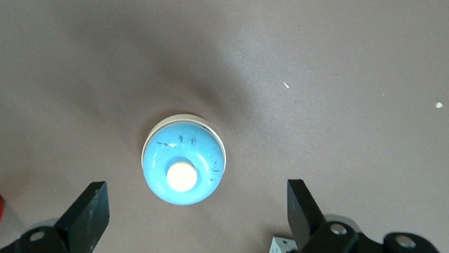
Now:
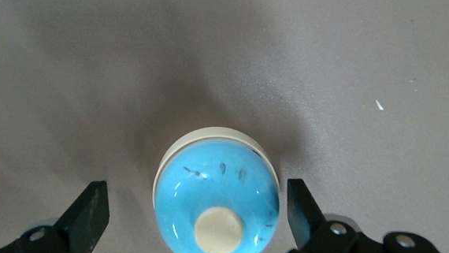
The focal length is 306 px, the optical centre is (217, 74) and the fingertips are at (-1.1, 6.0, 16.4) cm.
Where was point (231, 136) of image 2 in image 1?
[188, 119]
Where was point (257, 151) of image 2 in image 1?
[206, 126]
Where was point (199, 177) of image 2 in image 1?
[167, 147]
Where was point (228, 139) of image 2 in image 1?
[186, 121]
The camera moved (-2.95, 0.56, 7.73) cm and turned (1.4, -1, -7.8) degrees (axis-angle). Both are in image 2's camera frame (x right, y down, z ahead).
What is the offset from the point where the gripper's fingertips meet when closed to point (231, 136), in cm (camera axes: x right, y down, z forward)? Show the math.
Same point in image 1: (188, 119)
Lens distortion: small
Without the rotation = (188, 119) rotated by (-1.4, 1, 7.8) degrees = (187, 123)
Disparity in x = 187 − 231 = -44 px
Pixels from centre = 187 − 217 = -30 px
Depth = (focal length × move right − pixels from centre × move ahead) ÷ disparity = (306 × (-2.95) − (-30) × 7.73) ÷ (-44) = (-902.7 − (-231.9)) ÷ (-44) = -670.8 ÷ (-44) = 15.2 cm
Right of the camera = (x − centre x) × depth ÷ focal length = (231 − 217) × 15.2 ÷ 306 = 0.7 cm
Down from the camera = (y − centre y) × depth ÷ focal length = (136 − 74) × 15.2 ÷ 306 = 3.1 cm
Offset = (right, down, depth) − fingertips = (0.7, 3.1, 15.2) − (-1.1, 6.0, 16.4) = (1.8, -2.9, -1.2) cm
Would the fingertips close on that exact spot? no
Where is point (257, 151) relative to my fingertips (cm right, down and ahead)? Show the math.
Same point in image 1: (206, 126)
Lens distortion: small
Without the rotation = (206, 126) rotated by (-1.4, 1, 7.8) degrees = (204, 132)
Disparity in x = 204 − 257 = -53 px
Pixels from centre = 204 − 217 = -13 px
Depth = (focal length × move right − pixels from centre × move ahead) ÷ disparity = (306 × (-2.95) − (-13) × 7.73) ÷ (-53) = (-902.7 − (-100.49)) ÷ (-53) = -802.21 ÷ (-53) = 15.1 cm
Right of the camera = (x − centre x) × depth ÷ focal length = (257 − 217) × 15.1 ÷ 306 = 2.0 cm
Down from the camera = (y − centre y) × depth ÷ focal length = (151 − 74) × 15.1 ÷ 306 = 3.8 cm
Offset = (right, down, depth) − fingertips = (2.0, 3.8, 15.1) − (-1.1, 6.0, 16.4) = (3.1, -2.2, -1.3) cm
Would the fingertips close on that exact spot? no
